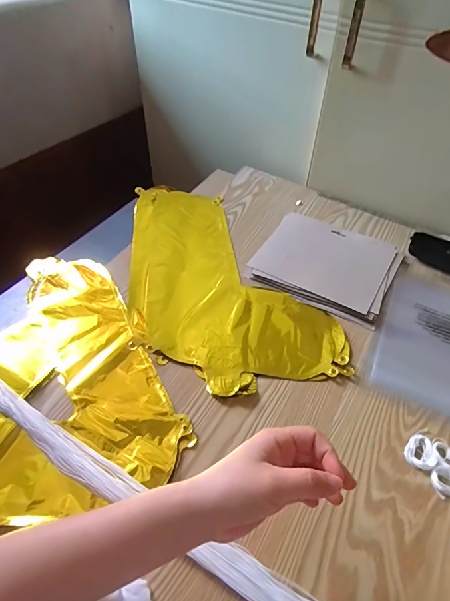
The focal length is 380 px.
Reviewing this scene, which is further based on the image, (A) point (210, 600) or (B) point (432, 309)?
(B) point (432, 309)

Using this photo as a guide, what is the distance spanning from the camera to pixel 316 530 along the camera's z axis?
0.370 metres

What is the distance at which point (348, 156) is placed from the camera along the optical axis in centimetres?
70.6

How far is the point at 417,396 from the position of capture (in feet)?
1.550

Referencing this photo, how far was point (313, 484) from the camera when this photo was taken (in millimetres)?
268

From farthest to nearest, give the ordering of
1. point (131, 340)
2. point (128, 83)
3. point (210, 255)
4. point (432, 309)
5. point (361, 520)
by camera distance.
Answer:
point (128, 83) → point (210, 255) → point (432, 309) → point (131, 340) → point (361, 520)

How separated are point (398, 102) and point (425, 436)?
1.712ft

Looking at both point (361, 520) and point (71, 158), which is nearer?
point (361, 520)

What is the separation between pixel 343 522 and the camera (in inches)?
14.77

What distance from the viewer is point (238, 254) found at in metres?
0.647

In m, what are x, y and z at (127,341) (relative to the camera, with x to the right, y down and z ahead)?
(-0.129, 0.054, 0.510)

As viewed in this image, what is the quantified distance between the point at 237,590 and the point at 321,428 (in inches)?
7.15

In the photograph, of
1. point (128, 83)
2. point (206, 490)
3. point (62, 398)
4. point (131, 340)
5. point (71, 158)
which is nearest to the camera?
point (206, 490)

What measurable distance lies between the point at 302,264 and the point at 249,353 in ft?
0.650

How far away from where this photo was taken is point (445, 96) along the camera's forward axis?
0.605 m

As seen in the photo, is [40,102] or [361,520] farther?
[40,102]

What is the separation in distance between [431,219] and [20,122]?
100.3cm

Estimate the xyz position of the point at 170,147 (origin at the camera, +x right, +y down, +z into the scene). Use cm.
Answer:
(-15.1, -42.1, 105.8)

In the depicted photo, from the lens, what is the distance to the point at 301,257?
632 mm

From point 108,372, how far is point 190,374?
0.334 feet

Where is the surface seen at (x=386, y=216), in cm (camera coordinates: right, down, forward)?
(30.7, -15.9, 73.0)

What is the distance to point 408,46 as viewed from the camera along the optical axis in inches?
22.89

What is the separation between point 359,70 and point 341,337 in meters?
0.430
